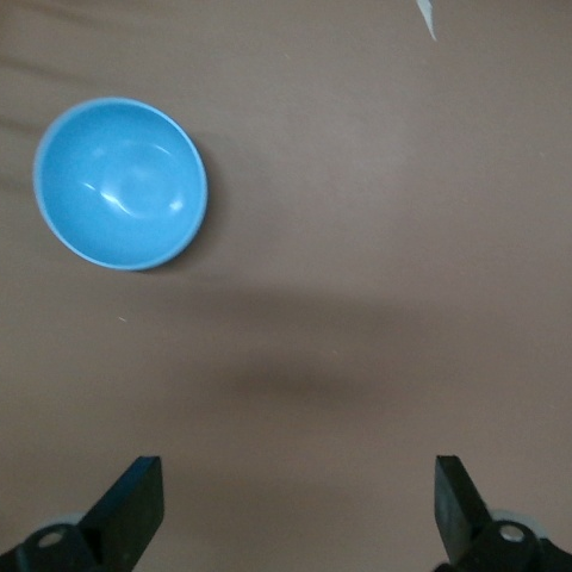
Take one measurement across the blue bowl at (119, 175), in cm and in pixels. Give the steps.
Real size ≈ 13.5 cm
Edges: (62, 241), (178, 126)
Size in the image = √((178 − 62)² + (241 − 126)²) = 163 px
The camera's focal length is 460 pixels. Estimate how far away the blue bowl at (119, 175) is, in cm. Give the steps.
Distance from the camera = focal length × real size ÷ size in the image = 460 × 13.5 ÷ 163 = 38.1 cm
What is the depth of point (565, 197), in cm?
44.3
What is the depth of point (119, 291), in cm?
43.7
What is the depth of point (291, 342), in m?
0.453
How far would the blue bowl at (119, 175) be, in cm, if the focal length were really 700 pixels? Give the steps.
Distance from the camera = focal length × real size ÷ size in the image = 700 × 13.5 ÷ 163 = 58.0 cm
